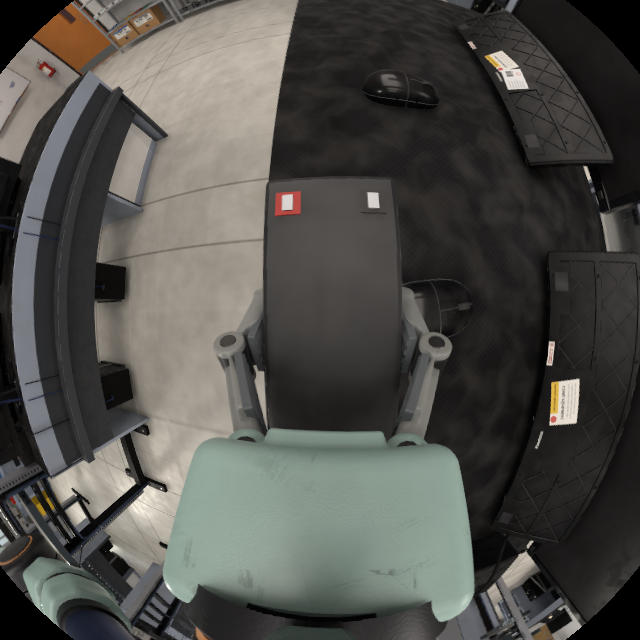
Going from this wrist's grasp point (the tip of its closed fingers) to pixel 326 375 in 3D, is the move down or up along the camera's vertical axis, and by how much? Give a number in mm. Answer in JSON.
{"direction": "down", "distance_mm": 29}

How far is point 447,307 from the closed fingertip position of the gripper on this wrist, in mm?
130

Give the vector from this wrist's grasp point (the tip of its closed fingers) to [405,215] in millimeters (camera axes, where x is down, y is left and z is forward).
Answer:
(-109, -84, 97)

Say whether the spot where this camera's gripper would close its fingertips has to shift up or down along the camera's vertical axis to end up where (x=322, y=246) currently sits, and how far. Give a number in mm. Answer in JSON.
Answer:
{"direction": "up", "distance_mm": 30}

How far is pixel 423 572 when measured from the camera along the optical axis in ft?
0.084

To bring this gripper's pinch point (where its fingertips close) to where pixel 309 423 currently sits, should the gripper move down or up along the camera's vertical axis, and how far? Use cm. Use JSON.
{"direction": "down", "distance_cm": 5.4}

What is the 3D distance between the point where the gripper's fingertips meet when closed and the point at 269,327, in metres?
0.041

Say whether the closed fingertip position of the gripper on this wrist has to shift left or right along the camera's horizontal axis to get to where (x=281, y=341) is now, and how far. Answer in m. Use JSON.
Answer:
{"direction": "left", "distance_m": 0.025}

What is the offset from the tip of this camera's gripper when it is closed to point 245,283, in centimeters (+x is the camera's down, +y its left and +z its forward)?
(-15.2, 32.4, 85.8)

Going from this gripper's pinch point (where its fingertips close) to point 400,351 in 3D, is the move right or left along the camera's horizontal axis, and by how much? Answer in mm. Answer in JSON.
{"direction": "right", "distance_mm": 30}

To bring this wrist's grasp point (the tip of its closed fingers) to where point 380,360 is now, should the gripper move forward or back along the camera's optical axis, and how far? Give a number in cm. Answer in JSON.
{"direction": "back", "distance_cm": 2.9}

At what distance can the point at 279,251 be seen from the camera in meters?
0.108

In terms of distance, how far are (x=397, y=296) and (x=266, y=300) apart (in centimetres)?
5.9

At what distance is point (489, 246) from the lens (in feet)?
0.745

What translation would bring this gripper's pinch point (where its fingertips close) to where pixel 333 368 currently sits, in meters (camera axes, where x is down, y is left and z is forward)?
(0.025, 0.001, -0.027)

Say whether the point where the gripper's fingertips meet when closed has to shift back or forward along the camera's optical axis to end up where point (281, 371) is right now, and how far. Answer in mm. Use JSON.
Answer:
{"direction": "back", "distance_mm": 25}

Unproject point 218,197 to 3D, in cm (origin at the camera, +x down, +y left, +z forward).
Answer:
(-58.0, 48.1, 98.3)

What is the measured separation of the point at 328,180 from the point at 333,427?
0.120 metres

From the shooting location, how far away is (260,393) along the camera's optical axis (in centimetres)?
101.7
